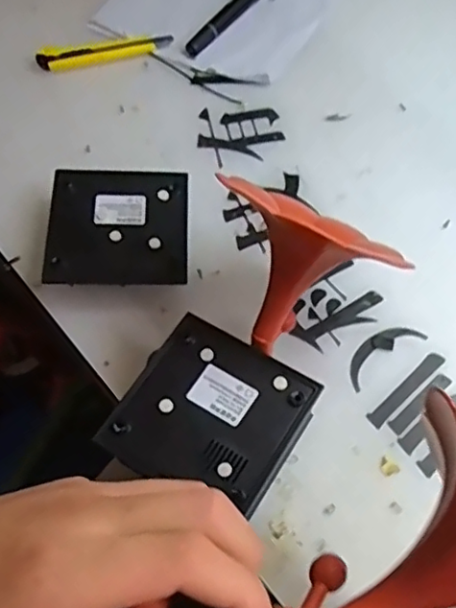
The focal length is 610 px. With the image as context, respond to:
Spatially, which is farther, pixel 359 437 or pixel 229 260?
pixel 229 260

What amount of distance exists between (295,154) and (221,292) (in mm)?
155

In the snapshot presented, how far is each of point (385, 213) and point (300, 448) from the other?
0.737 ft

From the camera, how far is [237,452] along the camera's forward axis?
37.4 centimetres

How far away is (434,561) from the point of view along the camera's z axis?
230mm

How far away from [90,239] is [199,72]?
0.23 meters

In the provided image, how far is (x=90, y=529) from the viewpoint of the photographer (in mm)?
203

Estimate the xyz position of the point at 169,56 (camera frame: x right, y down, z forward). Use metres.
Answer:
(-0.057, -0.245, 0.637)

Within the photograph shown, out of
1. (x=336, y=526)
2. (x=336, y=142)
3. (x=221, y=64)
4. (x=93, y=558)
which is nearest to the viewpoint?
(x=93, y=558)

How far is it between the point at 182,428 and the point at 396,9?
52.0 cm

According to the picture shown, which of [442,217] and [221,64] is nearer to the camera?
[442,217]

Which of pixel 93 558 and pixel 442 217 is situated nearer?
pixel 93 558

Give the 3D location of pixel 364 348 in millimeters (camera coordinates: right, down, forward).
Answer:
(106, 35, 463)

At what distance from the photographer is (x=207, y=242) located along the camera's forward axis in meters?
0.51

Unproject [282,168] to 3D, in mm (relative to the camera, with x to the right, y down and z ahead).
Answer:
(50, -121, 561)

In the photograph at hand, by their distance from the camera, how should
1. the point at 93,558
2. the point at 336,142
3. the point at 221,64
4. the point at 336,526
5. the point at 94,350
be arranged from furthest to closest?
the point at 221,64, the point at 336,142, the point at 94,350, the point at 336,526, the point at 93,558

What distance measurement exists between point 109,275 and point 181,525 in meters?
0.30

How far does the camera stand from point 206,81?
619 millimetres

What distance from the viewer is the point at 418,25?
25.59 inches

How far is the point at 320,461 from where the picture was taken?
1.377ft

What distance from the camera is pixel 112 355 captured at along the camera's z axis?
0.48m

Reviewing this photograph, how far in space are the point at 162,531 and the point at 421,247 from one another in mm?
374

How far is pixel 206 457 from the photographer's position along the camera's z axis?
372 mm
